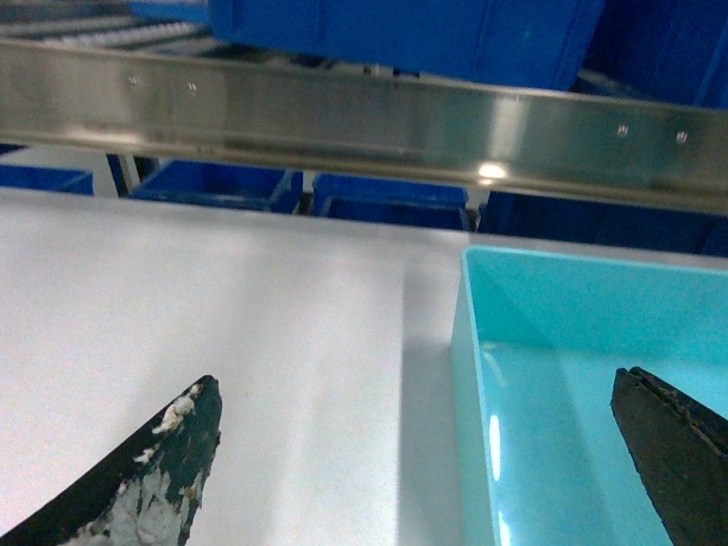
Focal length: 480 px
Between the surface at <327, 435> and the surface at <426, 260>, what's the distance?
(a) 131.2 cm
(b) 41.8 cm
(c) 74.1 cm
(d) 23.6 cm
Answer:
d
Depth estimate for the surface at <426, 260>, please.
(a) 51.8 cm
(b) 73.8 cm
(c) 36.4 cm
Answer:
a
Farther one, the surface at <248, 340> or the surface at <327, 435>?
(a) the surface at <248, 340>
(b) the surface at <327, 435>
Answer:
a
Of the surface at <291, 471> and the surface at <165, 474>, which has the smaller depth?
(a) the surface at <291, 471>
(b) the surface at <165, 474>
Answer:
b
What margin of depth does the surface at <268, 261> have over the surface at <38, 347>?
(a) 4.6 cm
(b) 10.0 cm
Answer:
b
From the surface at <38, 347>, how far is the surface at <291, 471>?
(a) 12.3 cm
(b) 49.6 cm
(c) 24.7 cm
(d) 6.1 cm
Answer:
c
